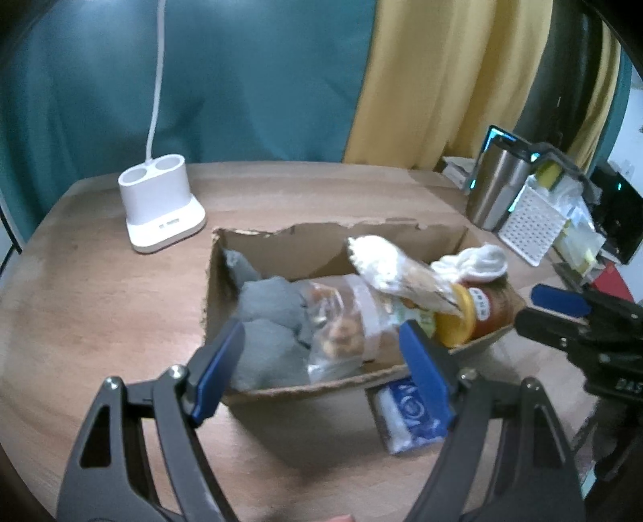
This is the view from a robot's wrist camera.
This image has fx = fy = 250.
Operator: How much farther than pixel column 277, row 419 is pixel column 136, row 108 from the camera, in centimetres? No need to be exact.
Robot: 12
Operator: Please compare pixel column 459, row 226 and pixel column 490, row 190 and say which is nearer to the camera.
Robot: pixel column 459, row 226
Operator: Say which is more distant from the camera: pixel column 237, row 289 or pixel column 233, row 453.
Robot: pixel column 237, row 289
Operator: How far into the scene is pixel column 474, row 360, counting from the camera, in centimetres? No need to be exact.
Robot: 20
